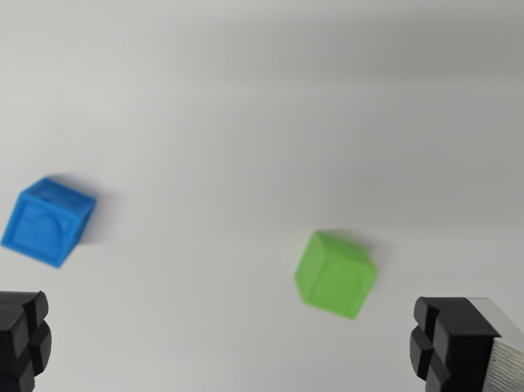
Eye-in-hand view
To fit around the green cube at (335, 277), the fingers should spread 70 millimeters.
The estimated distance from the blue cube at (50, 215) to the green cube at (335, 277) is 256 millimeters.
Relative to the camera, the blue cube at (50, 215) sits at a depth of 389 millimeters.
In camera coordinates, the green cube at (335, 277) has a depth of 420 millimeters.
